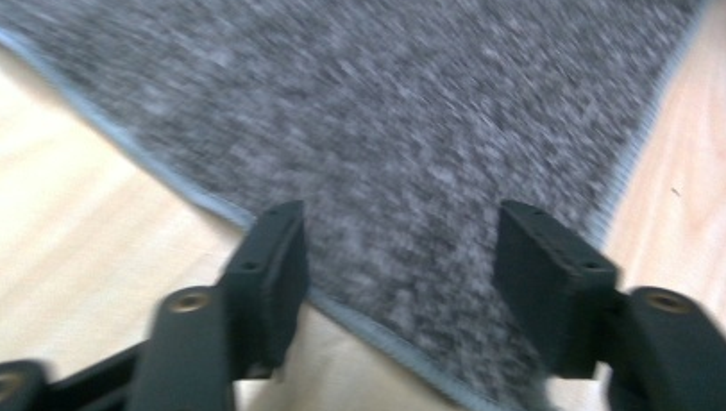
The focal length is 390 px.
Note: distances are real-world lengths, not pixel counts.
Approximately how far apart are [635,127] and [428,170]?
0.320ft

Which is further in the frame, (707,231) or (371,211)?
(707,231)

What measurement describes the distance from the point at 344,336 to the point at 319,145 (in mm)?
64

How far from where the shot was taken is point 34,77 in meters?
0.131

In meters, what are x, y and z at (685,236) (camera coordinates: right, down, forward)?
(0.113, 0.011, 0.135)

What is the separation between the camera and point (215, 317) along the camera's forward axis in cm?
6.3

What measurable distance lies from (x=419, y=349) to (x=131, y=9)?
17.2 centimetres

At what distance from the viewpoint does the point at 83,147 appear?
0.129 metres

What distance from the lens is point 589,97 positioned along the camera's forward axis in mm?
166

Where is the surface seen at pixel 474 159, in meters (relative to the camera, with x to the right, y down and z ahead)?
(0.039, -0.016, 0.134)

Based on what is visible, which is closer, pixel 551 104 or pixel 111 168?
pixel 111 168

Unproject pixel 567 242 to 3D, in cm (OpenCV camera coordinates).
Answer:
(4.2, 0.8, 7.9)

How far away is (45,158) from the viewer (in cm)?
12.6

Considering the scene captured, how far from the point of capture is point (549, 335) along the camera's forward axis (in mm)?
76

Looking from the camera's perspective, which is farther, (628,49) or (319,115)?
(628,49)

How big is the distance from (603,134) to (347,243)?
4.62 inches

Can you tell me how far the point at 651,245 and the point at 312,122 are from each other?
0.124 metres

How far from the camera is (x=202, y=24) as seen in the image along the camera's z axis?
6.24 inches

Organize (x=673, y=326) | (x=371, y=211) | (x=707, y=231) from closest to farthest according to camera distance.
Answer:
(x=673, y=326)
(x=371, y=211)
(x=707, y=231)

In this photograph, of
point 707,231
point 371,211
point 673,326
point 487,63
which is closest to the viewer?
point 673,326

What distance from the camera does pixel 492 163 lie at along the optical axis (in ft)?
0.440

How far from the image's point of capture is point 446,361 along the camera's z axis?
0.090m

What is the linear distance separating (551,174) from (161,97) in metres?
0.138
